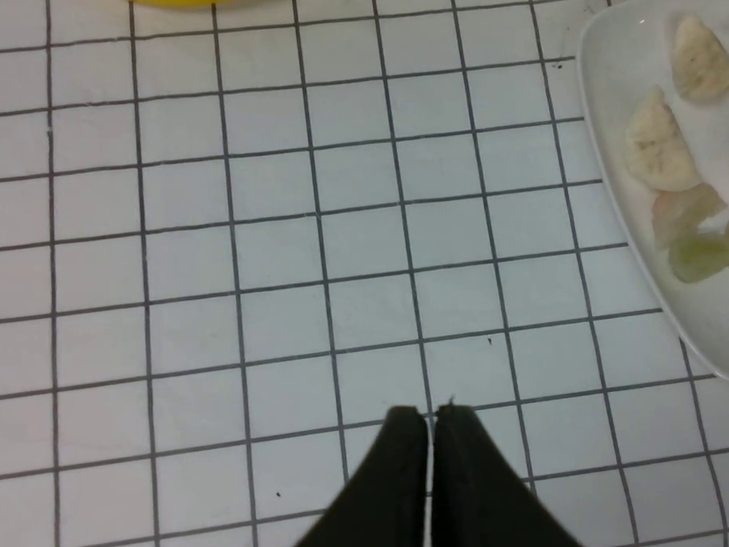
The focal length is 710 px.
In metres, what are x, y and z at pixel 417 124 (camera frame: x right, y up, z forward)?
(0.031, 0.086, 0.414)

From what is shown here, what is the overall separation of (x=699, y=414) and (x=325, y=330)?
0.205 m

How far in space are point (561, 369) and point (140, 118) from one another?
27.4 cm

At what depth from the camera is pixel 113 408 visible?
14.81 inches

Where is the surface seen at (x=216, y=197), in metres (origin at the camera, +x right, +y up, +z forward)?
(-0.082, 0.042, 0.405)

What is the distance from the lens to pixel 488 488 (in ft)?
0.282

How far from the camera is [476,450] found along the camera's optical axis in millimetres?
96

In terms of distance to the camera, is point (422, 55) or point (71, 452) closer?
point (71, 452)

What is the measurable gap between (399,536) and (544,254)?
33.5 centimetres

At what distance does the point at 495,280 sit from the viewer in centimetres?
39.1

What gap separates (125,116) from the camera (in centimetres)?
41.7

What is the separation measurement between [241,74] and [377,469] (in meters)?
0.367

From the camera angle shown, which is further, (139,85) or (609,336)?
(139,85)

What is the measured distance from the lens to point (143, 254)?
397mm

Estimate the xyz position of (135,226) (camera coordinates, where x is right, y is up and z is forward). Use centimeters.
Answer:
(-12.4, 2.5, 40.1)

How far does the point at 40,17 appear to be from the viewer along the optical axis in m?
0.434

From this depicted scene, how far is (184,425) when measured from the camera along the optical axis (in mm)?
374

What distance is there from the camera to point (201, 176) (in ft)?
1.338

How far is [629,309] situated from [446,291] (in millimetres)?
102

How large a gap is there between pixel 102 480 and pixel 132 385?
0.158ft

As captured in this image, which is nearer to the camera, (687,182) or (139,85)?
(687,182)
